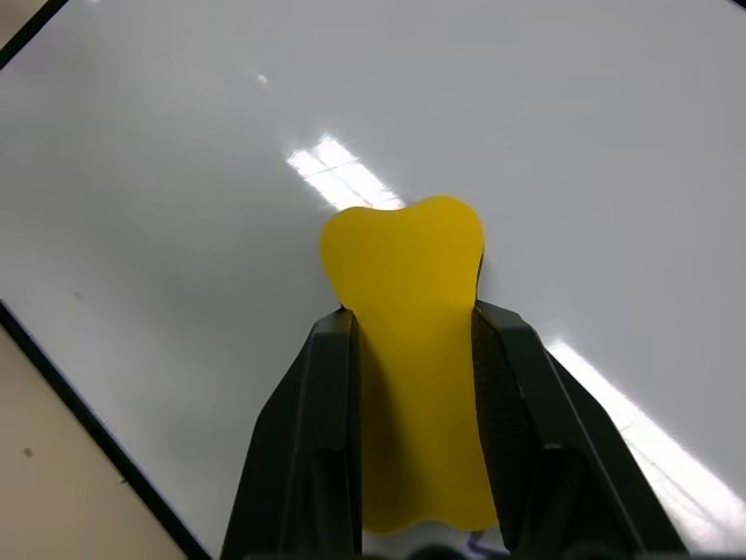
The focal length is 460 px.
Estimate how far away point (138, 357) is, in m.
0.119
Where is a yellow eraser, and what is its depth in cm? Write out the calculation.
Pixel: (403, 267)
Endpoints: (397, 209), (436, 521)
Size in the image = sqrt((436 - 397)^2 + (521 - 209)^2) = 314 px
True size: about 6.4 cm
Distance from the camera = focal length * true size / size in the image = 460 * 6.4 / 314 = 9.4 cm
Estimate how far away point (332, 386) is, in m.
0.070
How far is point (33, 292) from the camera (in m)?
0.125
